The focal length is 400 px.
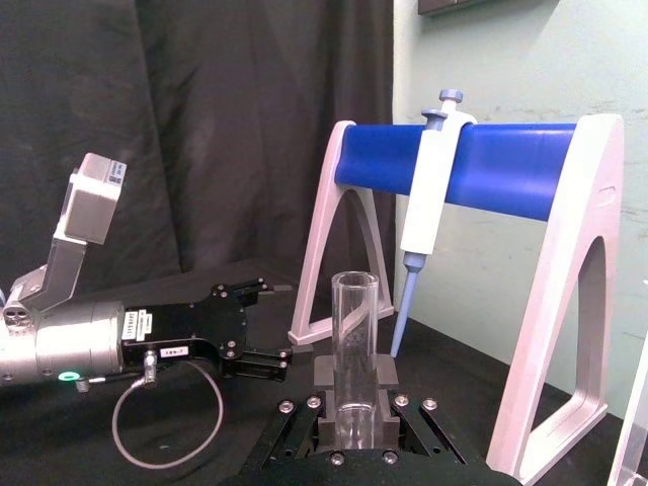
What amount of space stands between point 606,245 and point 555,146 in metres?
0.083

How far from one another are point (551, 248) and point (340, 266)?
0.709 metres

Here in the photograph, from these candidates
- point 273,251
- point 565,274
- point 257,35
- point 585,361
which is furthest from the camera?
point 273,251

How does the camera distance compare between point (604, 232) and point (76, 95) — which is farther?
point (76, 95)

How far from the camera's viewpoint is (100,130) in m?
0.608

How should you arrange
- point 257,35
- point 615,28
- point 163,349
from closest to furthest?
point 163,349, point 615,28, point 257,35

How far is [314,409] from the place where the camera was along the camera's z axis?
13.7 cm

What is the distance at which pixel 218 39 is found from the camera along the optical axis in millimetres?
677

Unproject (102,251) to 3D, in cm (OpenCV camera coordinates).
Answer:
(-36.9, 1.3, 66.2)

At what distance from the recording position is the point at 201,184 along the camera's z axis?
729mm

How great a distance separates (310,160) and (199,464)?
0.605m

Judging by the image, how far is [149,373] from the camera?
0.968ft

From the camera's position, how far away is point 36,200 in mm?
592

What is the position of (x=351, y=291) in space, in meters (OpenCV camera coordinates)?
(0.010, 0.017, 0.139)

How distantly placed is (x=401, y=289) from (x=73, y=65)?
0.793 metres

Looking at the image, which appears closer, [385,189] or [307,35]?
[385,189]

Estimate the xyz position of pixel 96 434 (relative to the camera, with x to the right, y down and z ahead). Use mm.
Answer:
(-214, 180, 372)

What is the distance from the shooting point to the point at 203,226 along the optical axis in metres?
0.753

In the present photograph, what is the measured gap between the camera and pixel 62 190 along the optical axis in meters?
0.605

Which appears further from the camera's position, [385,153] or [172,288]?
[172,288]

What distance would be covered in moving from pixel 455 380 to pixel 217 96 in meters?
0.591

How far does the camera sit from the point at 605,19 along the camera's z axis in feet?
1.816

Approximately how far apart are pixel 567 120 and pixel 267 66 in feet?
1.690
